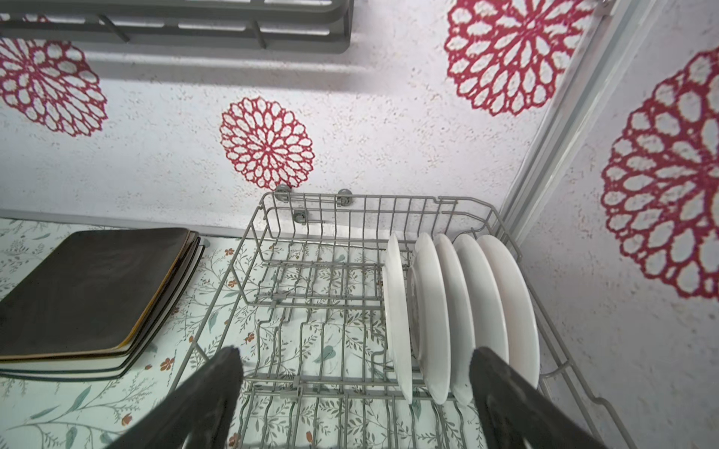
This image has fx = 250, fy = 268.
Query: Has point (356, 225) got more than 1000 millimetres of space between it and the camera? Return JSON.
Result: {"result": false}
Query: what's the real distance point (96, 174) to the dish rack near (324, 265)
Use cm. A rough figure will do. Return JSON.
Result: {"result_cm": 51}
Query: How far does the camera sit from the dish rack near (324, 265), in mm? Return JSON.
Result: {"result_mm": 470}
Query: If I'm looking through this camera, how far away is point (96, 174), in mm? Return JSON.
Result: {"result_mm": 518}
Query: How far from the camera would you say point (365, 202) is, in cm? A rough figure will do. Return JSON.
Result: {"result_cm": 48}
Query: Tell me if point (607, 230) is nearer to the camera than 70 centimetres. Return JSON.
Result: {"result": true}
